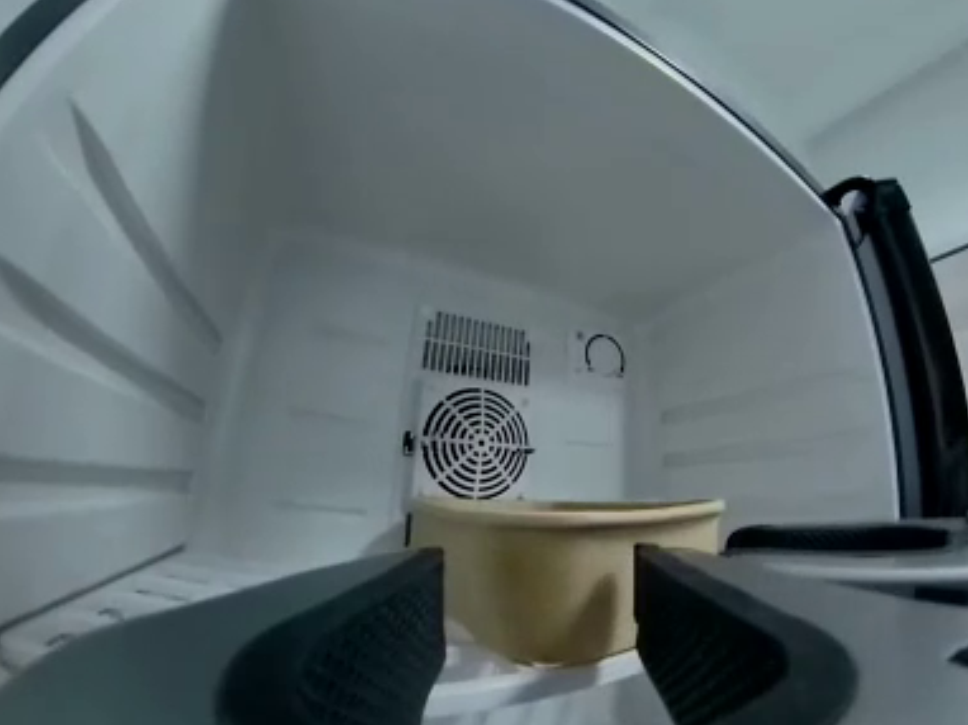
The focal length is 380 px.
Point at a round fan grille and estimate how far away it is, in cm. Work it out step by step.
Pixel: (475, 439)
Edges: (421, 443), (528, 443)
Size in pixels = 528 - 421 = 107 px
Physical size ≈ 8.1 cm
Depth = focal length · physical size / size in pixels = 380 · 8.1 / 107 = 28.8 cm
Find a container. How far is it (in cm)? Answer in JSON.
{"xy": [538, 574], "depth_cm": 9.5}
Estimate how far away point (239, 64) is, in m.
0.11
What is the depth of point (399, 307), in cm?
27.3
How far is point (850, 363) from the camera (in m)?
0.21
